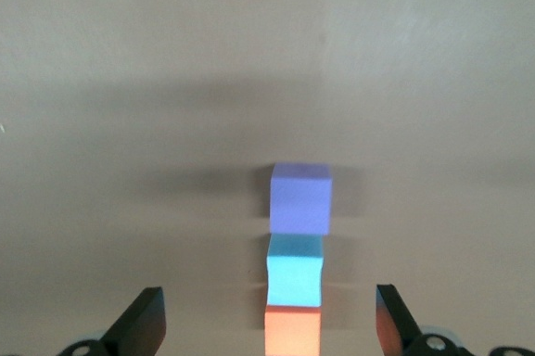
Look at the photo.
How far forward along the gripper's pointing direction does the blue block located at (295, 256) sit relative to the gripper's fingertips (mm)? Format: JSON
Answer: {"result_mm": 219}
How far off are the gripper fingertips from the orange block located at (293, 328) (mm)? Format: JSON
Answer: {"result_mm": 277}
Sideways, where's the blue block located at (295, 256) compared to the fingertips (mm)? Format: JSON Use signs: + is right.
Answer: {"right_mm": 14}
